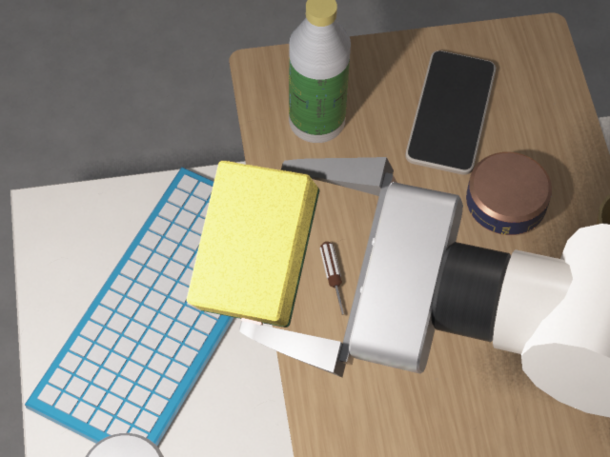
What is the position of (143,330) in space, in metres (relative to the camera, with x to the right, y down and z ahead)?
(-0.157, 0.100, 1.308)

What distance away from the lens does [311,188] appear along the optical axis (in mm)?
945

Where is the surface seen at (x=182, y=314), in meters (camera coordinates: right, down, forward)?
(-0.120, 0.085, 1.317)

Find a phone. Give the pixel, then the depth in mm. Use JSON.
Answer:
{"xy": [451, 112], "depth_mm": 1453}

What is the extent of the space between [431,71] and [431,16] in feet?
3.229

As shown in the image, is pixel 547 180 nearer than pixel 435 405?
No

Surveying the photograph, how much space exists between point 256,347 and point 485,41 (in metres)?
0.454

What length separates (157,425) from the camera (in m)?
1.262

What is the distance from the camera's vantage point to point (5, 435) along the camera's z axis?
2023 millimetres

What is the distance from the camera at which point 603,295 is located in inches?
33.64

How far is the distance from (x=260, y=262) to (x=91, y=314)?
432 mm

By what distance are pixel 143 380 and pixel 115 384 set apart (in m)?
0.026

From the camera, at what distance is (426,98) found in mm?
1462

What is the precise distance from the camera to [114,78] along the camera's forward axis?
235.8cm

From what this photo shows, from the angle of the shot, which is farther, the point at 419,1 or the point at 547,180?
the point at 419,1

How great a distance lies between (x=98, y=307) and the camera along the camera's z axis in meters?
1.319

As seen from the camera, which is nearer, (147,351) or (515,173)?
(147,351)

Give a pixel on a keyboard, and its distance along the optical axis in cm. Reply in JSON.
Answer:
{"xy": [138, 330], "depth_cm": 130.8}

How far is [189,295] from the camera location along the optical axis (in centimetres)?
93.7
